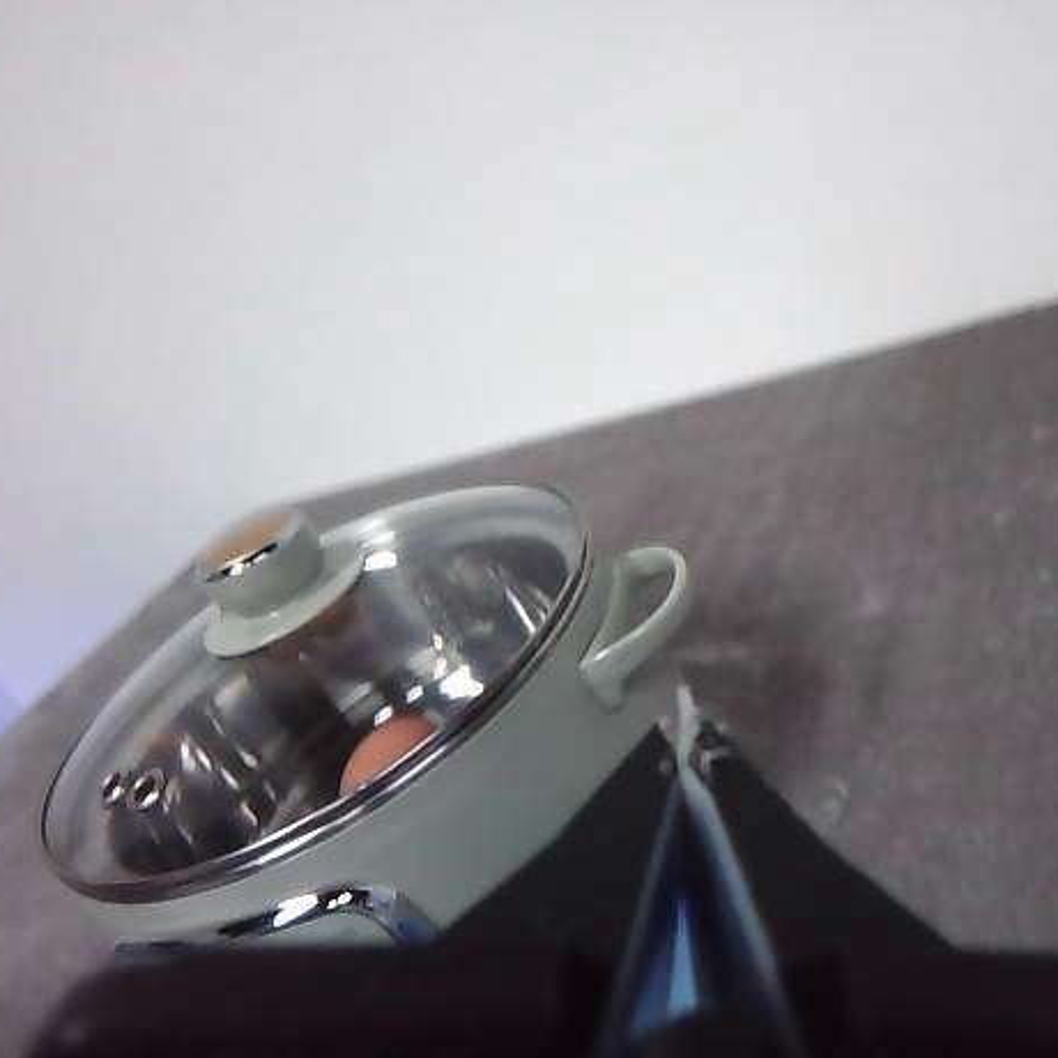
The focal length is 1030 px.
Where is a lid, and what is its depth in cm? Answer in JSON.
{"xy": [169, 769], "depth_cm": 45.2}
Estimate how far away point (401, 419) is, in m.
1.009
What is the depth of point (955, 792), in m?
0.413
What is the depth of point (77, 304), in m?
1.030
